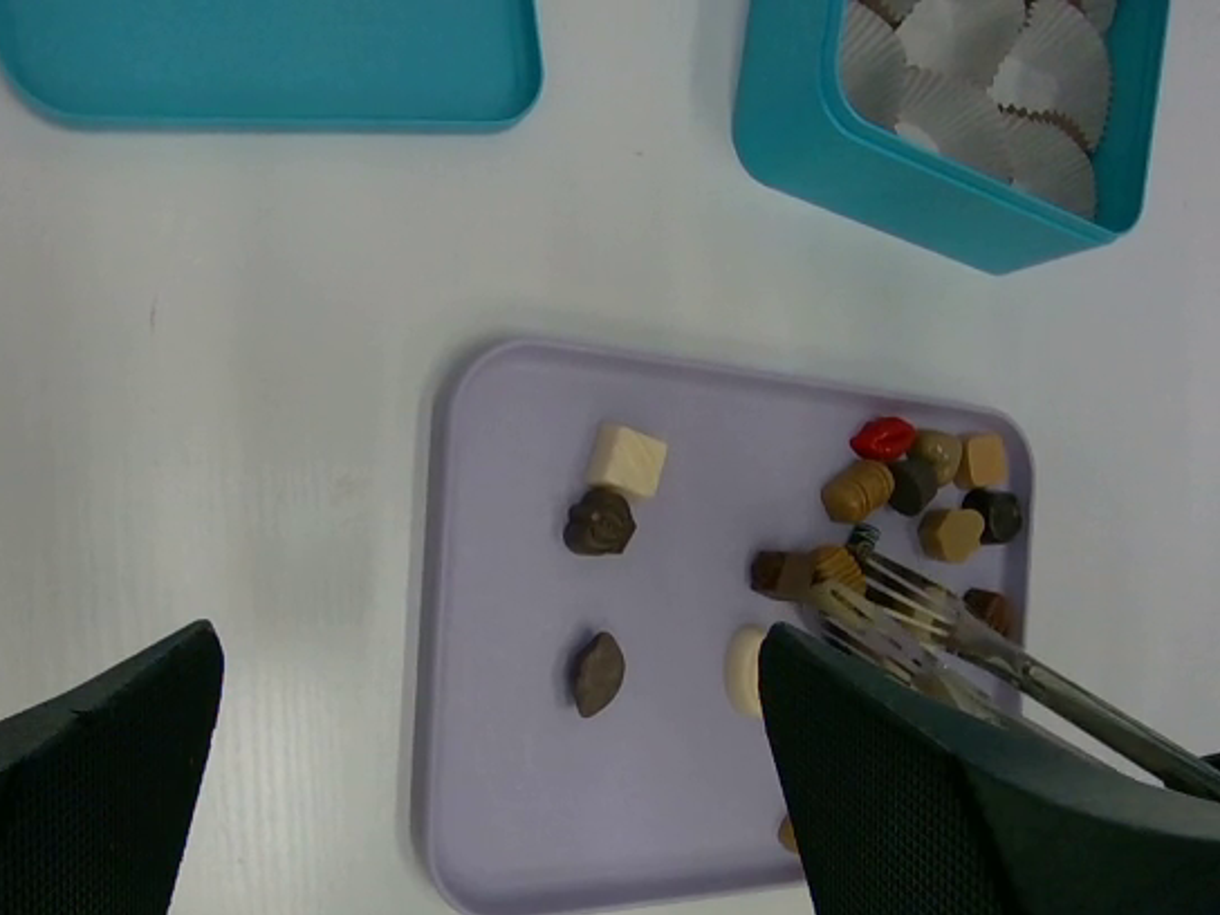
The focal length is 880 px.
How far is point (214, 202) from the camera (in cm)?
29.5
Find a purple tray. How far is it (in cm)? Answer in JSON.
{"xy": [510, 761], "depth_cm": 33.8}
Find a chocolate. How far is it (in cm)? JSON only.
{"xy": [855, 490], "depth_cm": 38.6}
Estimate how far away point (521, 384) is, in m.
0.34
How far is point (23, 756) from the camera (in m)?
0.09
